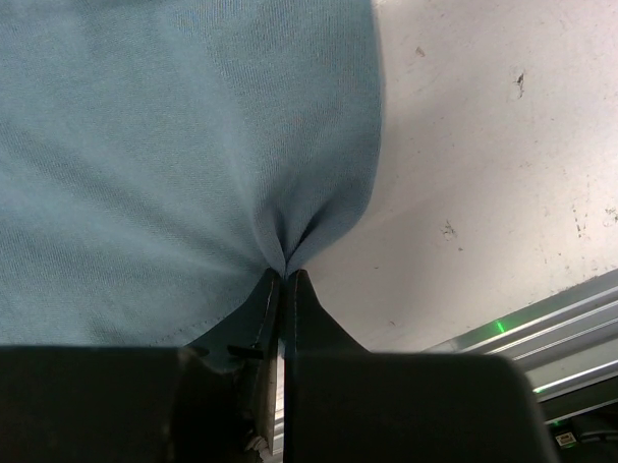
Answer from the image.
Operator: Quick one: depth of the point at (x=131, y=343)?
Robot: about 6.5 in
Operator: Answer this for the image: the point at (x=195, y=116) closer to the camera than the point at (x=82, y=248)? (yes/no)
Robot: yes
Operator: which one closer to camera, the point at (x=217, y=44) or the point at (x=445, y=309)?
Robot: the point at (x=217, y=44)
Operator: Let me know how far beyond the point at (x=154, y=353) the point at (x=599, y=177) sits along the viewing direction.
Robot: about 3.8 in
